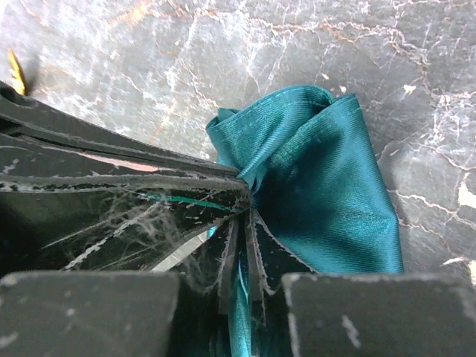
Does the ray from the fingers go within 2.7 cm of the fabric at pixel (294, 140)?
Answer:
nope
What's the forward offset of the fabric from the fingertips along the tool axis?
Answer:
1.0 cm in the pointing direction.
